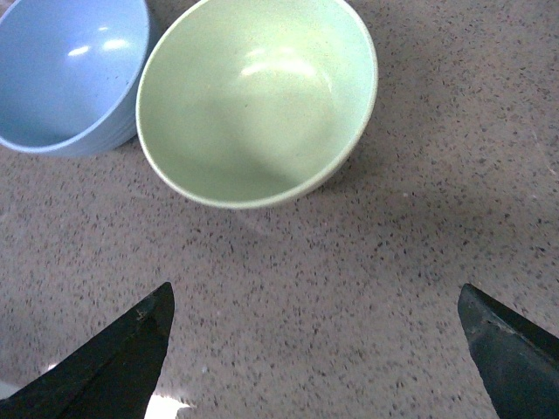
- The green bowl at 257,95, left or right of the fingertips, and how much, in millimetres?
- Left by 25 millimeters.
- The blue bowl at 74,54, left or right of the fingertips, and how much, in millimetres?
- Left by 176 millimeters.
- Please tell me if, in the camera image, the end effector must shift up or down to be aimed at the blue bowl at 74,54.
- Up.
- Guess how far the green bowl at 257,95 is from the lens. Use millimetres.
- Approx. 244 millimeters.
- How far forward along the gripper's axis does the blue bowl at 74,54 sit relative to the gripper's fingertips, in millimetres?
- Approx. 231 millimeters.
